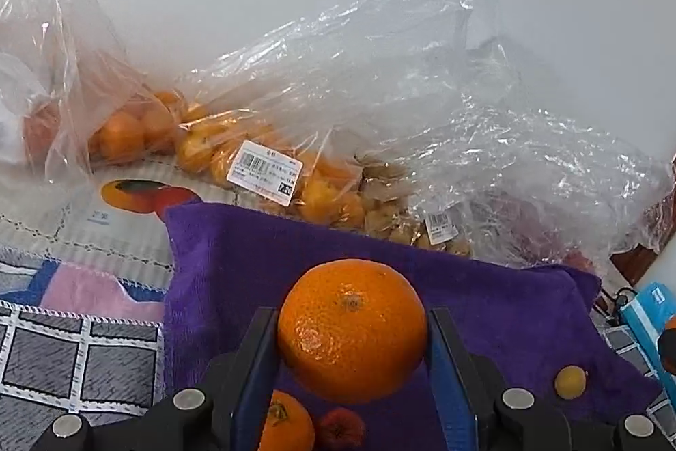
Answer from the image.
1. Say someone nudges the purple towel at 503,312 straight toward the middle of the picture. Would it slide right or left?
Left.
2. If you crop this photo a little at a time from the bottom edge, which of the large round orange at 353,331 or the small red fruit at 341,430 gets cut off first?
The small red fruit.
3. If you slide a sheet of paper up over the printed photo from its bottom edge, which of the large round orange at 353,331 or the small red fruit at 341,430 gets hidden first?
The small red fruit.
